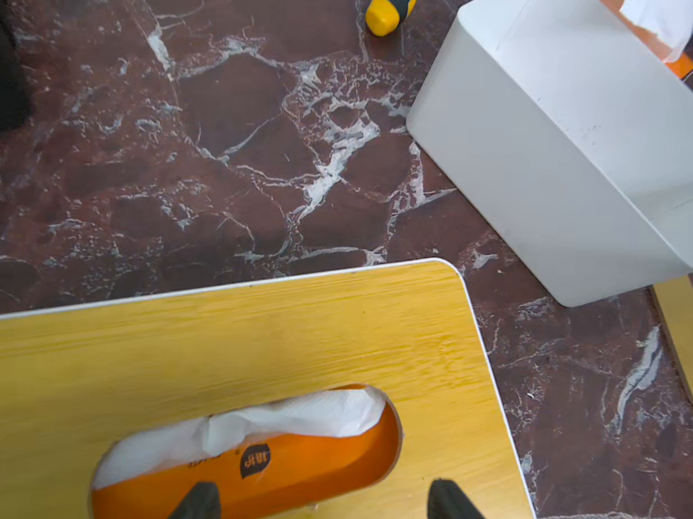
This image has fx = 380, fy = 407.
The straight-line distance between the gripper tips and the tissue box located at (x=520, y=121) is 9.6 in.
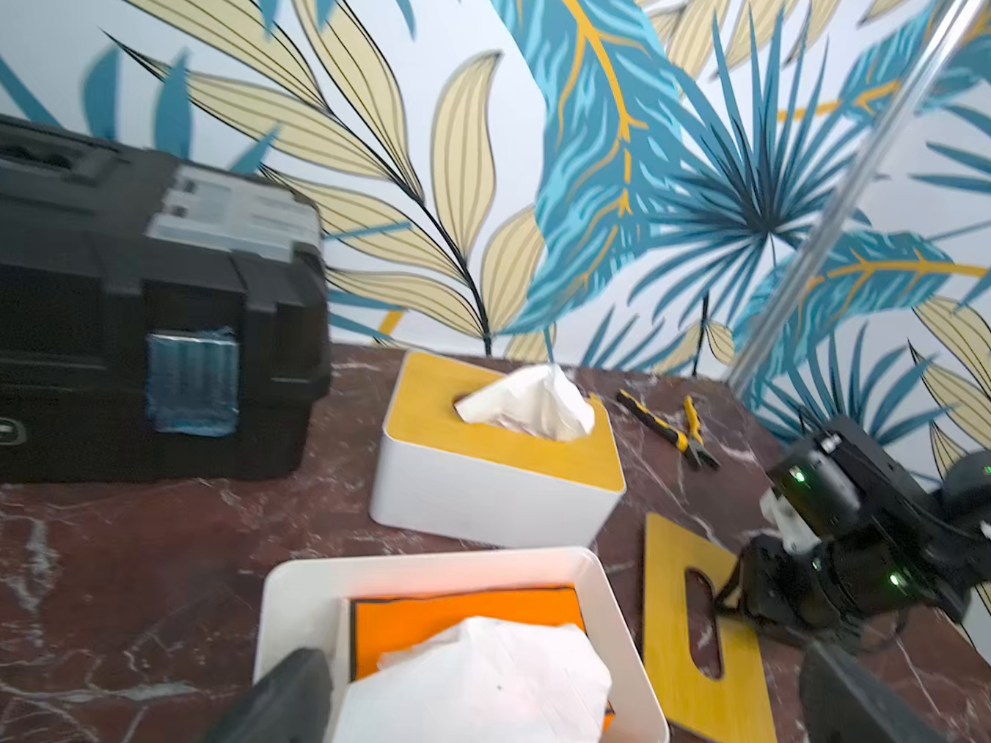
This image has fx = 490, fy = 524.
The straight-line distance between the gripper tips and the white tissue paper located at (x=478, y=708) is 7.9 in.
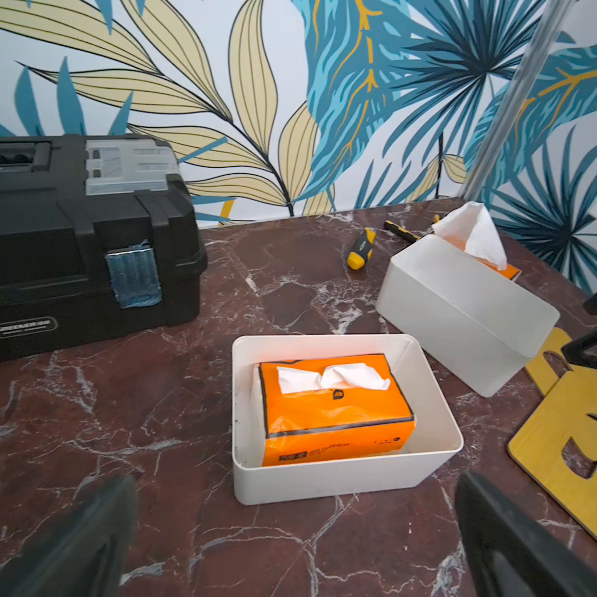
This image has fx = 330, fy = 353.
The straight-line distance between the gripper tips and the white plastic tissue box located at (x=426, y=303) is 16.4 in.
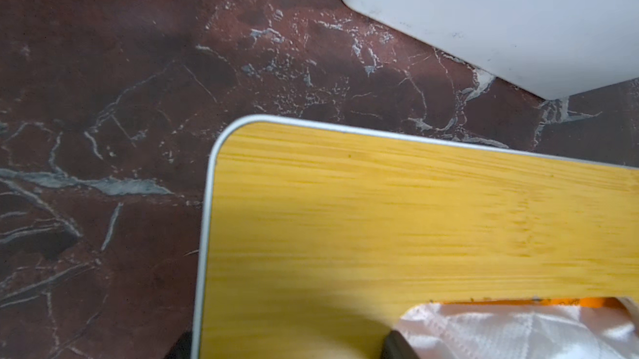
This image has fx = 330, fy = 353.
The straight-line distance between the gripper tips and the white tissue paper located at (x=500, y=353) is 2.6 in.
